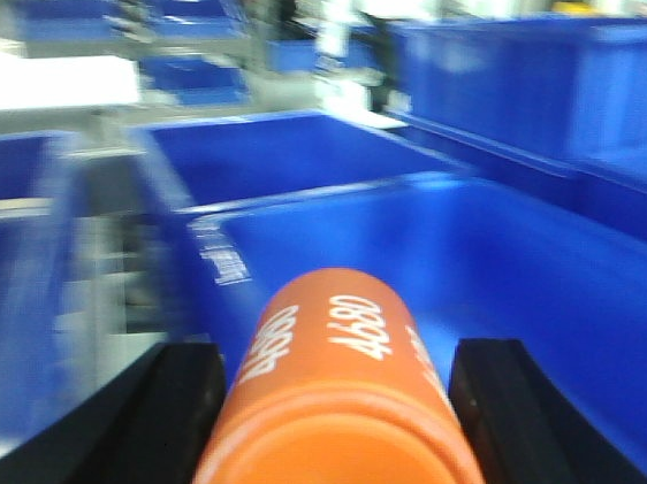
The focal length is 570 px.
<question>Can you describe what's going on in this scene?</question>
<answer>An orange cylinder with white 4680 markings is held up close to the camera, between dark gripper fingers. Behind it are several blue bins, with the background out of focus.</answer>
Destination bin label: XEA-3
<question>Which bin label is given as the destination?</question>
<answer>XEA-3</answer>
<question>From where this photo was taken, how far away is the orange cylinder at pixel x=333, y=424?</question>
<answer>9.2 cm</answer>
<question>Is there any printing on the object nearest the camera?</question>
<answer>Yes, it has white digits printed on it.</answer>
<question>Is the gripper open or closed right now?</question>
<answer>Closed around an orange cylinder</answer>
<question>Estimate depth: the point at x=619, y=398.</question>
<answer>49.4 cm</answer>
